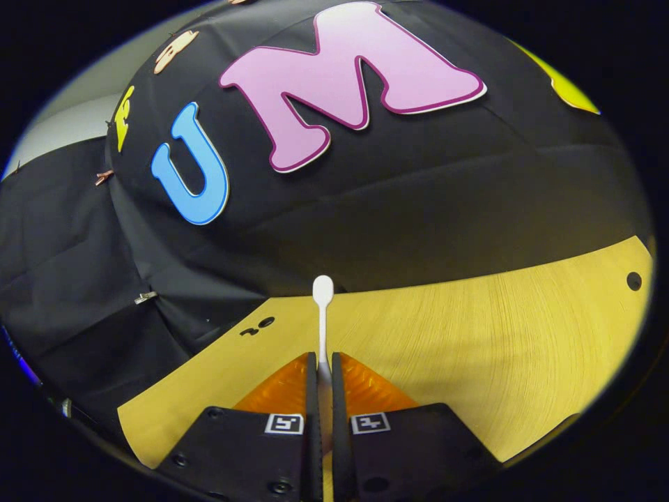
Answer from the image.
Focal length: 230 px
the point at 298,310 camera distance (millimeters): 533
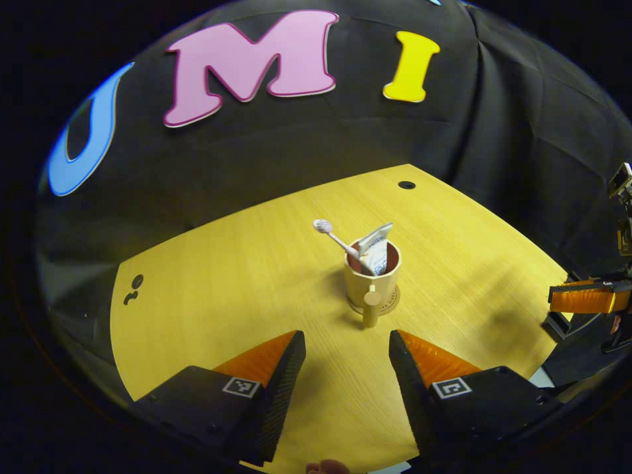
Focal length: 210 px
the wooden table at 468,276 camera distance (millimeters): 320
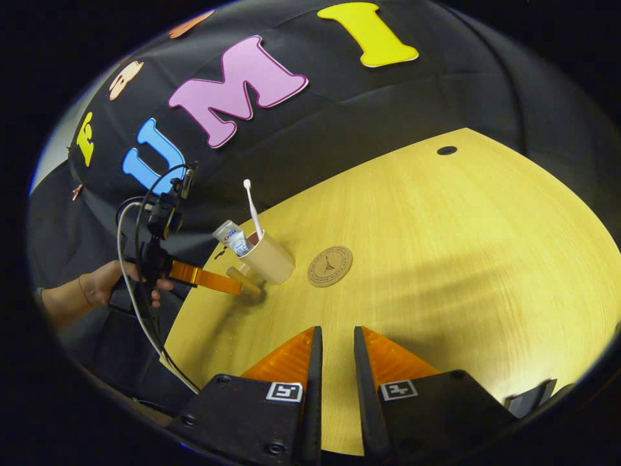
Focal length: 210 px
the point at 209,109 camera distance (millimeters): 453
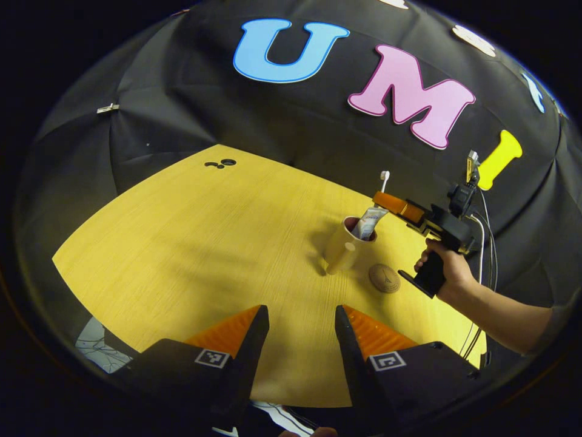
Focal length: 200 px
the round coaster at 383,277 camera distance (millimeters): 386
